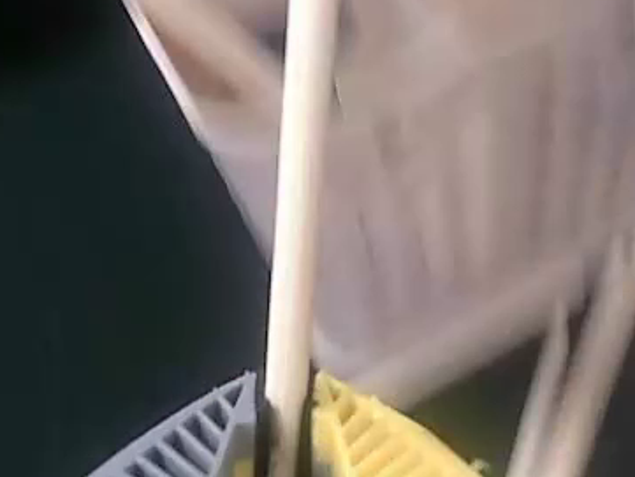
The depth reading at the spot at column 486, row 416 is 28.0 cm.
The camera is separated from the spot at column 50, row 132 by 40.7 cm.
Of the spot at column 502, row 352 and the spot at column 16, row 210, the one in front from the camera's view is the spot at column 502, row 352.
